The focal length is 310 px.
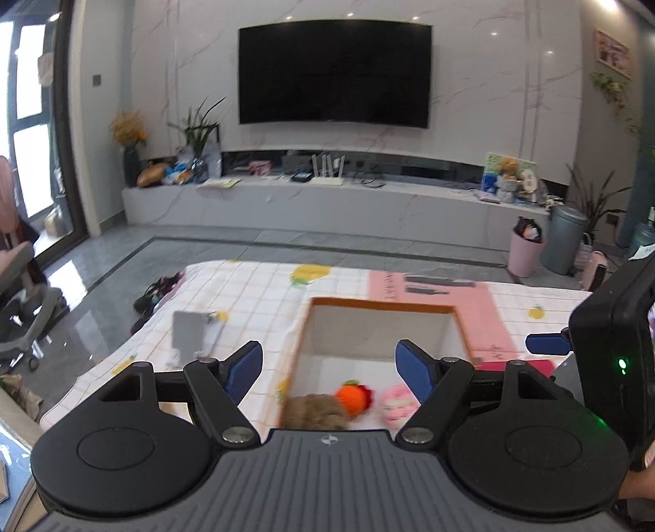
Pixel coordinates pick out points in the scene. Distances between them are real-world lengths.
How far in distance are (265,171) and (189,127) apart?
0.63 meters

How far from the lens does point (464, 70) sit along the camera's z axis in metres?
1.43

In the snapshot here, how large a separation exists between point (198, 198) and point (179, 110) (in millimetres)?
727

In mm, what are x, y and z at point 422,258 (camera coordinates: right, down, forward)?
(525, -91, 1650)

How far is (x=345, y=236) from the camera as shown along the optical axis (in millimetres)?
1853

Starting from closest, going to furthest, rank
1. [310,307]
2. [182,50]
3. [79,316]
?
[310,307] < [79,316] < [182,50]

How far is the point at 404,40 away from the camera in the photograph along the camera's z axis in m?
1.33

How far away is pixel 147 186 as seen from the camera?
1.93 meters

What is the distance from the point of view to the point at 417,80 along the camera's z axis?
56.97 inches

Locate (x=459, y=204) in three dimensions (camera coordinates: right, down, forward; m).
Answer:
(0.766, -0.408, 1.632)

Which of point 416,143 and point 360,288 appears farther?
point 416,143

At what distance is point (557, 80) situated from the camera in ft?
4.19

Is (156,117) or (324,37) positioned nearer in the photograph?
(324,37)

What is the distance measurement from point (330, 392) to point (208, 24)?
2.31 m

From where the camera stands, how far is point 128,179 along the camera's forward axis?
6.390ft

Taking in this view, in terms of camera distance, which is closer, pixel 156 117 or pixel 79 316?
pixel 79 316

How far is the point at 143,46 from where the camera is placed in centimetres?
155.3

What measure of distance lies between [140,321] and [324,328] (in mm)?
951

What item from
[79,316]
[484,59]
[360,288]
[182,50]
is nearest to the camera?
[360,288]

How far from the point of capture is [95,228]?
6.223 feet

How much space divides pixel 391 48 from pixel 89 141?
220.0cm

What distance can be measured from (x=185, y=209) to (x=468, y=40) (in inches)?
85.63

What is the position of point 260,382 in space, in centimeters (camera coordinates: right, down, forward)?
(-9.9, 15.8, 42.2)
